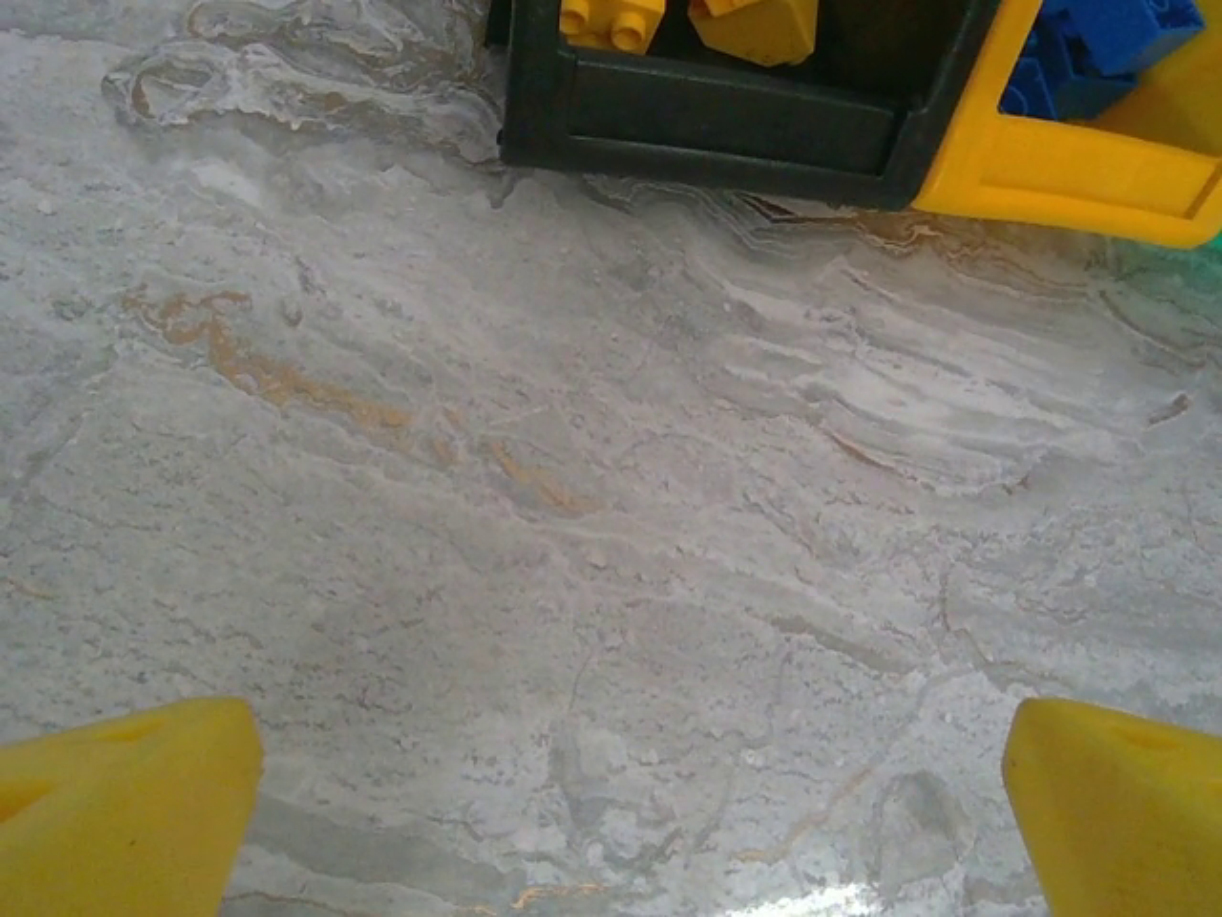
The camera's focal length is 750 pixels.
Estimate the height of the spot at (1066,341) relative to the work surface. Its height is 0.000 m.
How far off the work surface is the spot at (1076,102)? Its height is 0.015 m.
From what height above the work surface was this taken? The camera is at 0.191 m.
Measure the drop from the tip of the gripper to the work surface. The tips are 0.097 m up.
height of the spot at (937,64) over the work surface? It's 0.056 m up.
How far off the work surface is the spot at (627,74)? It's 0.044 m up.
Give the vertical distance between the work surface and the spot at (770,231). It's 0.000 m up.
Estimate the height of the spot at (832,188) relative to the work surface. Its height is 0.029 m.
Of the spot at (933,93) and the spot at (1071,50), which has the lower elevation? The spot at (1071,50) is lower.
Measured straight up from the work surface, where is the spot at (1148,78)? It's 0.029 m up.
